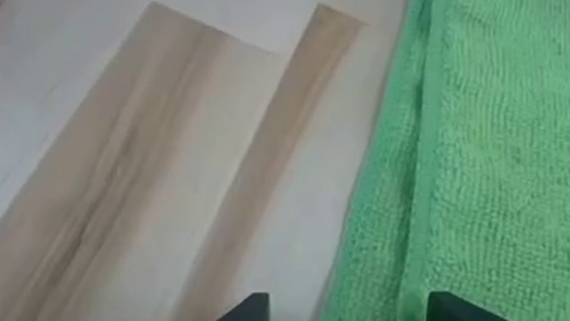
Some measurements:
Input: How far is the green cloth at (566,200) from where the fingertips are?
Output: 7.1 cm
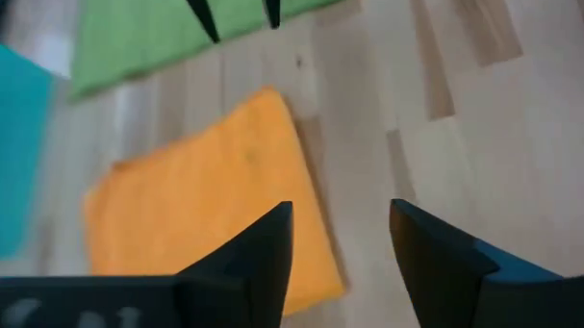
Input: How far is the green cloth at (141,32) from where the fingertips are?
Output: 34.2 cm
